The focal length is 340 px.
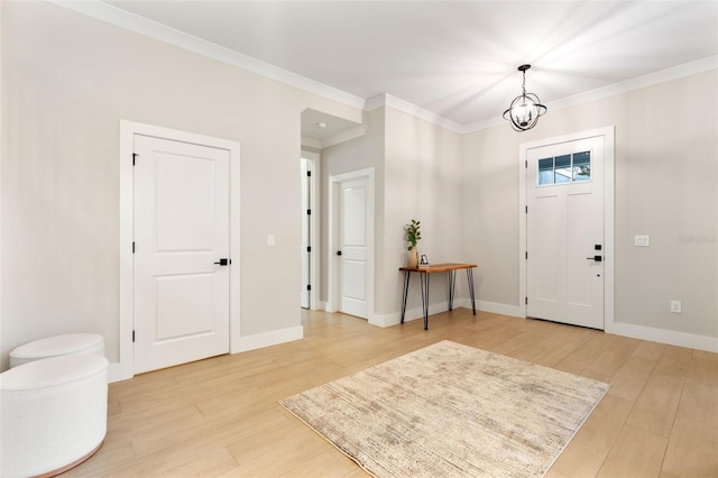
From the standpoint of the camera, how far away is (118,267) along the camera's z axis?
110 inches

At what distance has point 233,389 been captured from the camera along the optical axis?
265cm

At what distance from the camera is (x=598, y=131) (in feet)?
14.0

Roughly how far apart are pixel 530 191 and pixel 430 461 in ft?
13.9

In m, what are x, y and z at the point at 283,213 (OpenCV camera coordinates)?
(-0.86, -0.29, 3.84)

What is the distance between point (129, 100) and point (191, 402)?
8.22 feet

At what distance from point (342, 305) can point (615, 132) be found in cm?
431

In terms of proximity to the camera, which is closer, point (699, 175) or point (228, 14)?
point (228, 14)

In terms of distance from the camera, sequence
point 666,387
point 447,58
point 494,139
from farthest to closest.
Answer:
point 494,139, point 447,58, point 666,387

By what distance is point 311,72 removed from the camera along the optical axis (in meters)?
3.80

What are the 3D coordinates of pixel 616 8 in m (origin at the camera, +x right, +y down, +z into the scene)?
(2.05, -1.84, 2.69)

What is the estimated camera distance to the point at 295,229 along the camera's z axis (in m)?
3.93

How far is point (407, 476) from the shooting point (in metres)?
1.67

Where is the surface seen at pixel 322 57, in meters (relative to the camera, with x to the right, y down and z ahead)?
(-0.38, -1.87, 3.48)

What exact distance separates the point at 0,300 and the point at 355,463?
2634mm

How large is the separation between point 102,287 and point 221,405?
1392mm

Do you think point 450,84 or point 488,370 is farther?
point 450,84

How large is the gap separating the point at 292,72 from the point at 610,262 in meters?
4.47

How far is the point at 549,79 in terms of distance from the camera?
13.0 ft

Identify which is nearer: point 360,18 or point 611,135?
point 360,18

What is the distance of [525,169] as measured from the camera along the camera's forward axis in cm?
498

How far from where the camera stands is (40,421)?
1.65 meters

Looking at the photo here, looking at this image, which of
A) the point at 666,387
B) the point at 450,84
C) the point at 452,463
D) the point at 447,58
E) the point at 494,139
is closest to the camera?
the point at 452,463
